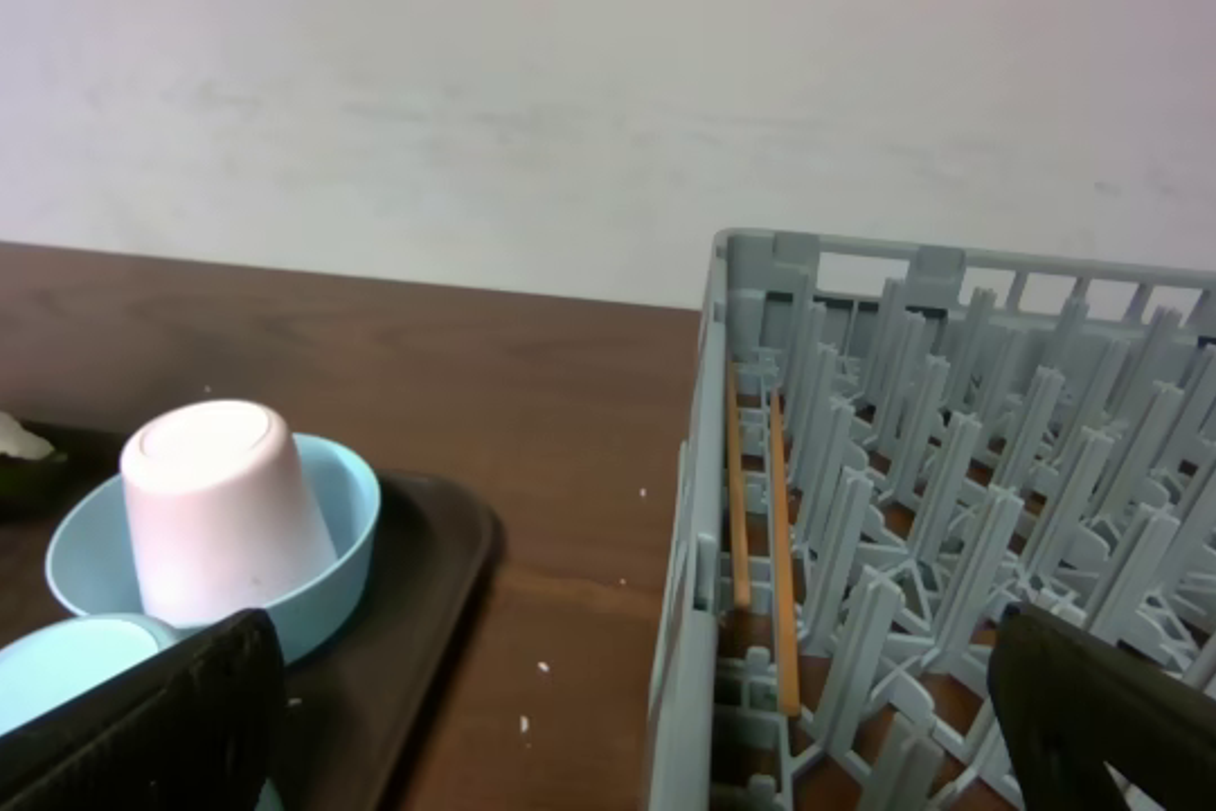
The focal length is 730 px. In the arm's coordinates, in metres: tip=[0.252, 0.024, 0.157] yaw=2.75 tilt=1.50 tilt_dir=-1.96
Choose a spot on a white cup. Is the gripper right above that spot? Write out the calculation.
White cup: at (224, 510)
Spot straight below the gripper: below the picture
Offset right in the picture ~ -0.134 m
Offset up in the picture ~ 0.133 m
Picture right, in the arm's axes = (cos(yaw), sin(yaw)) = (cos(2.75), sin(2.75)) = (-0.924, 0.382)
Picture up, in the arm's axes = (-sin(yaw), cos(yaw)) = (-0.382, -0.924)
Move = offset right * picture right + offset up * picture up = -0.134 * (-0.924, 0.382) + 0.133 * (-0.382, -0.924) = (0.073, -0.174) m
Target = tip + move = (0.252, 0.024) + (0.073, -0.174) = (0.325, -0.150) m
Distance to move = sqrt(0.073**2 + (-0.174)**2) = 0.189 m
Lined up (within 0.02 m)? 0.189 >= 0.02, so no
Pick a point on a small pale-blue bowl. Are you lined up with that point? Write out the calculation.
Small pale-blue bowl: at (88, 555)
Spot straight below the gripper: below the picture
Offset right in the picture ~ -0.201 m
Offset up in the picture ~ 0.145 m
Picture right, in the arm's axes = (cos(yaw), sin(yaw)) = (cos(2.75), sin(2.75)) = (-0.924, 0.382)
Picture up, in the arm's axes = (-sin(yaw), cos(yaw)) = (-0.382, -0.924)
Move = offset right * picture right + offset up * picture up = -0.201 * (-0.924, 0.382) + 0.145 * (-0.382, -0.924) = (0.130, -0.211) m
Target = tip + move = (0.252, 0.024) + (0.130, -0.211) = (0.382, -0.187) m
Distance to move = sqrt(0.130**2 + (-0.211)**2) = 0.248 m
Lined up (within 0.02 m)? 0.248 >= 0.02, so no
